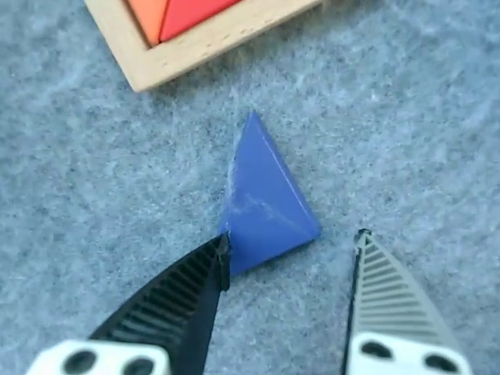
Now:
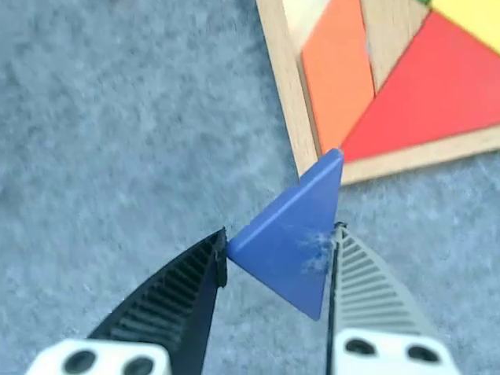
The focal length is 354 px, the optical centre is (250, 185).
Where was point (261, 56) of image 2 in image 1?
out of view
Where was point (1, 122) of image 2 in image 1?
out of view
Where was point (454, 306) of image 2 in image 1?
[411, 230]
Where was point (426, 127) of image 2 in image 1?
out of view
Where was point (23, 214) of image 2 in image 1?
out of view
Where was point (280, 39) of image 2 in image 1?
out of view
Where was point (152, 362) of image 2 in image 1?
on the gripper
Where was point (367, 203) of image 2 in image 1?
[247, 101]
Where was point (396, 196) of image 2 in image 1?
[285, 82]
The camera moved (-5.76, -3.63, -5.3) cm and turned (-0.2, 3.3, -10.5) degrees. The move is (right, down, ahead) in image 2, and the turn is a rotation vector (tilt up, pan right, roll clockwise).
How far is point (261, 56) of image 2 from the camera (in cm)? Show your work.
Same point in image 1: out of view, so can't triangulate
Depth ≈ 15.3 cm
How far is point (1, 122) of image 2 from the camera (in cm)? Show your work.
Same point in image 1: out of view, so can't triangulate
Depth ≈ 17.0 cm
